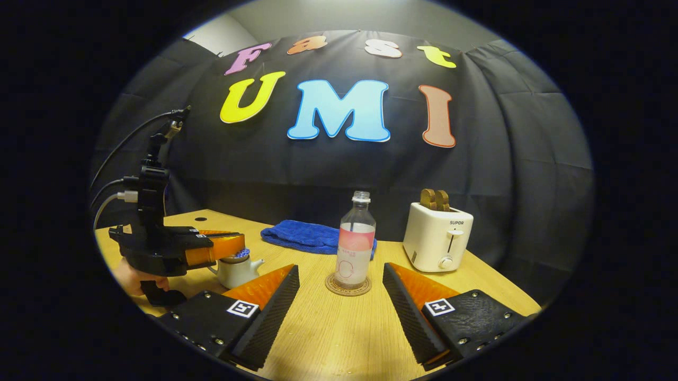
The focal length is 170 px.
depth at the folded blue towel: 17 in
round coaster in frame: yes
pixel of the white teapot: (235, 271)
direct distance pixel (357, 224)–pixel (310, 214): 14 in
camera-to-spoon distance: can't see any spoon
